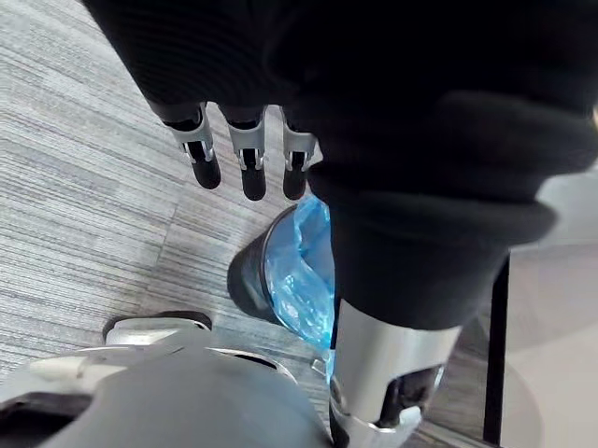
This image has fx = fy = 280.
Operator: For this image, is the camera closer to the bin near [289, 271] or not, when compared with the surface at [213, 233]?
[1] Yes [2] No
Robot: 1
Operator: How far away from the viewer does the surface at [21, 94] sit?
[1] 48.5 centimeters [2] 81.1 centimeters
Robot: 1
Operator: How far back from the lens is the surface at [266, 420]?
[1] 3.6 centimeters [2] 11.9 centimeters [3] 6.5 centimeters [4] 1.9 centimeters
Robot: 2
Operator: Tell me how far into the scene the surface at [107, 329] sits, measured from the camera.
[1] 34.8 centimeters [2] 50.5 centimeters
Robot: 2
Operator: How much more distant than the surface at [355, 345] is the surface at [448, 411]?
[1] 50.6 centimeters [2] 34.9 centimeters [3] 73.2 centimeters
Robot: 3
